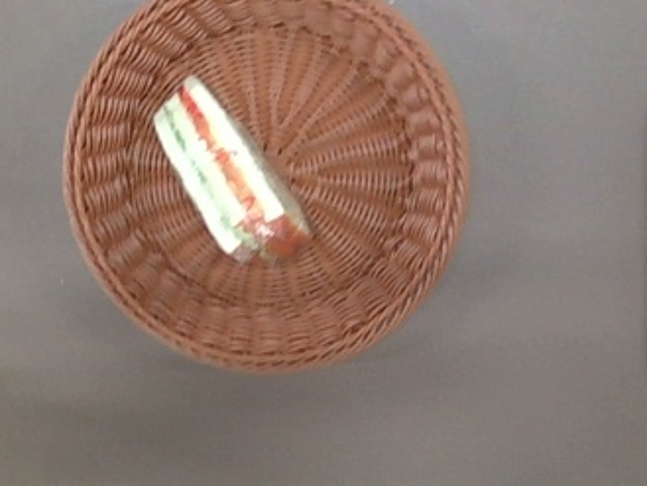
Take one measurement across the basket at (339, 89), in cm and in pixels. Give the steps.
Actual size ≈ 28.9 cm
Opposite edges: (65, 168), (467, 168)
Size in the image = 467 − 65 = 402 px
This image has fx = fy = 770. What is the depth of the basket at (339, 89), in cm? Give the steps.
Distance from the camera = focal length × actual size / size in the image = 770 × 28.9 / 402 = 55.4 cm
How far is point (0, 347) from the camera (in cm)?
64.0
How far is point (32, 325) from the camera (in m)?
0.636
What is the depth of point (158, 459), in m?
0.660
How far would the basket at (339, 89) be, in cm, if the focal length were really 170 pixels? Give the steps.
Distance from the camera = focal length × actual size / size in the image = 170 × 28.9 / 402 = 12.2 cm
